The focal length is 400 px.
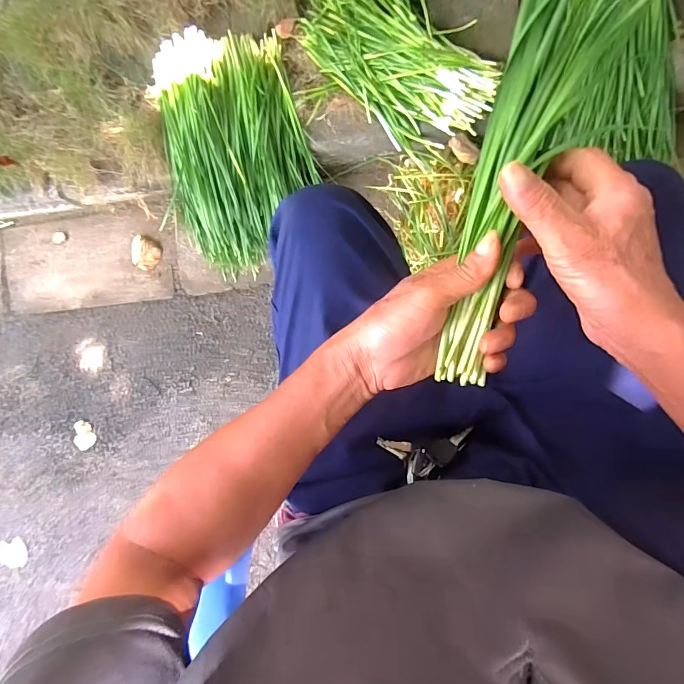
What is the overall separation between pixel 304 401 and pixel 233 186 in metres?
0.670

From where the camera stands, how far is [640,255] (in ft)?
0.775

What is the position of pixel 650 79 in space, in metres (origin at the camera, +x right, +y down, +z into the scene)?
(0.541, -0.461, 0.706)

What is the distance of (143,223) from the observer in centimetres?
98.9

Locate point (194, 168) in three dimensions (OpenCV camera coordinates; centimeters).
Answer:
(-30.1, -35.4, 82.2)

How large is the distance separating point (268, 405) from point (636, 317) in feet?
0.811

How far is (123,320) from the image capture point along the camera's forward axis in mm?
1023

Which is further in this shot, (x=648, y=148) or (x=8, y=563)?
(x=8, y=563)

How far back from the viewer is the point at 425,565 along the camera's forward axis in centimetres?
26.7

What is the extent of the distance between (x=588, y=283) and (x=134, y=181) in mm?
957

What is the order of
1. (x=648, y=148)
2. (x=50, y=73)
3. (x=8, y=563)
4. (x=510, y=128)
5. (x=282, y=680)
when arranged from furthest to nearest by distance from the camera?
(x=8, y=563) → (x=50, y=73) → (x=648, y=148) → (x=510, y=128) → (x=282, y=680)

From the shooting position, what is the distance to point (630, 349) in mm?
252

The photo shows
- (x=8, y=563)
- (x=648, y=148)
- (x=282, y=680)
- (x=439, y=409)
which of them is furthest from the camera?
(x=8, y=563)

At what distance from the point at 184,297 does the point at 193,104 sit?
0.420 m

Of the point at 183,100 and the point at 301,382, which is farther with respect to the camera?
the point at 183,100

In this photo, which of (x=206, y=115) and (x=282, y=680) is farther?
(x=206, y=115)

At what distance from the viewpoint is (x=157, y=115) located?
2.808 feet

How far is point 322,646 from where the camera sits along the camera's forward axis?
0.215 metres

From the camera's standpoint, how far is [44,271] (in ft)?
3.398

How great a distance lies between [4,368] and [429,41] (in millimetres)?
1255

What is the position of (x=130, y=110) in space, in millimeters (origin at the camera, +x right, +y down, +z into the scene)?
(-456, -500, 869)

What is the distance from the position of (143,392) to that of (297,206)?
30.16 inches

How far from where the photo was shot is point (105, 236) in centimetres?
100.9
